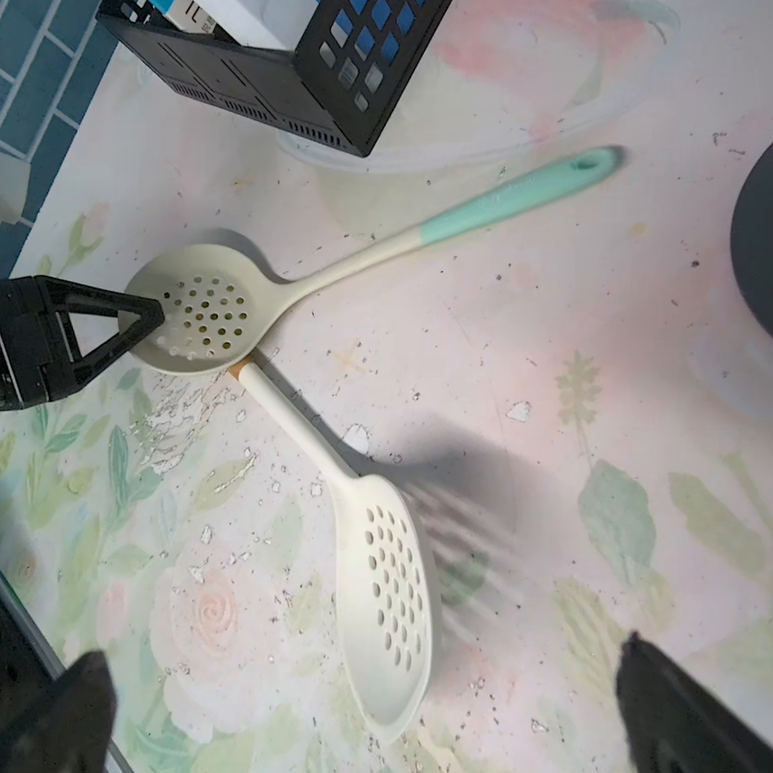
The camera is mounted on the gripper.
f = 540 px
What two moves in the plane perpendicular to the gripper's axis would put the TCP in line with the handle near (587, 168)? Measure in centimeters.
It's 12.8 cm right and 4.3 cm up in the gripper's frame.
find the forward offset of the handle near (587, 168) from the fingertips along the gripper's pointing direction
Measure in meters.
That'd be 0.250 m.
